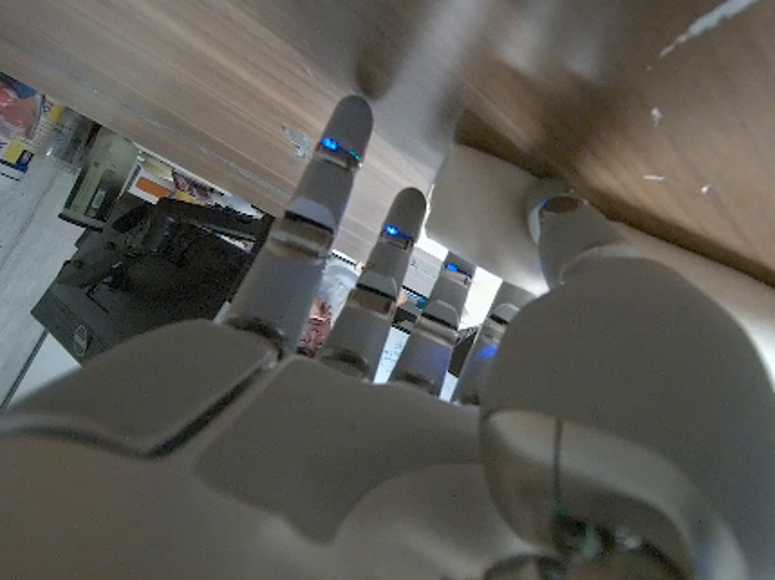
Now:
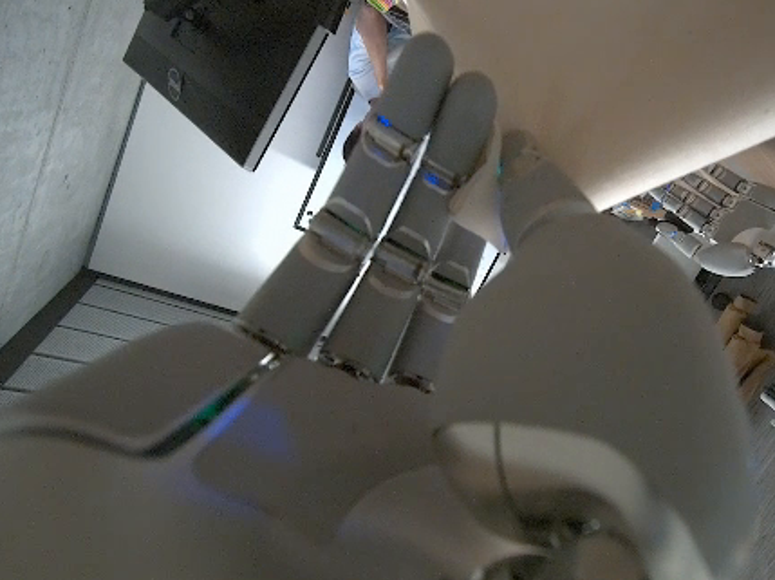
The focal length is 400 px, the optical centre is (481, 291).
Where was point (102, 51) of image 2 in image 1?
[13, 293]
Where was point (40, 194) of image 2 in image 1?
out of view
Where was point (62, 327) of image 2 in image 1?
out of view
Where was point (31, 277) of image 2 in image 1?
out of view
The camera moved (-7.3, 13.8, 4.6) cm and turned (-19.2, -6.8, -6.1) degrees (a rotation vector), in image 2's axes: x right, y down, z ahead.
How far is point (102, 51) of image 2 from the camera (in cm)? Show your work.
Match in image 1: (13, 293)
Lens distortion: small, but non-square pixels can throw off triangulation
Depth: about 135.5 cm
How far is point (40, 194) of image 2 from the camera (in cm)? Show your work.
Match in image 1: out of view, so can't triangulate
Depth: about 130.8 cm
